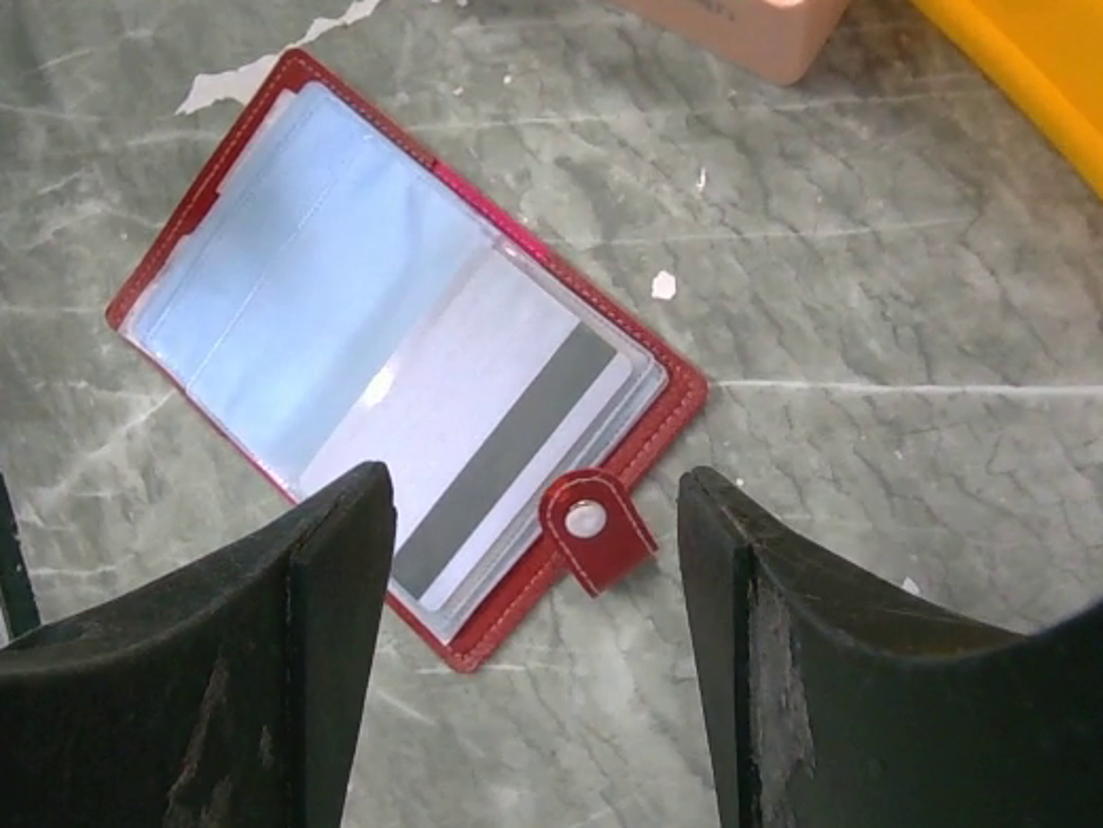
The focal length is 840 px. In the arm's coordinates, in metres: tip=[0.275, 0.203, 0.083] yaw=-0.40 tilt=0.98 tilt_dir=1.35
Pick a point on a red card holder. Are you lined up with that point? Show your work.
Red card holder: at (604, 549)
Where the gripper would land if lowered straight down: (621, 464)
Offset right in the picture ≈ -0.003 m
Offset up in the picture ≈ -0.021 m
Picture right, in the arm's axes = (cos(yaw), sin(yaw)) = (cos(-0.40), sin(-0.40)) = (0.921, -0.389)
Picture up, in the arm's axes = (-sin(yaw), cos(yaw)) = (0.389, 0.921)
Move = offset right × picture right + offset up × picture up = -0.003 × (0.921, -0.389) + (-0.021) × (0.389, 0.921) = (-0.011, -0.018) m
New position = tip + move = (0.275, 0.203) + (-0.011, -0.018) = (0.264, 0.185) m
Distance to move = √((-0.011)² + (-0.018)²) = 0.021 m
Lined up (within 0.02 m)? 0.021 ≥ 0.02, so no
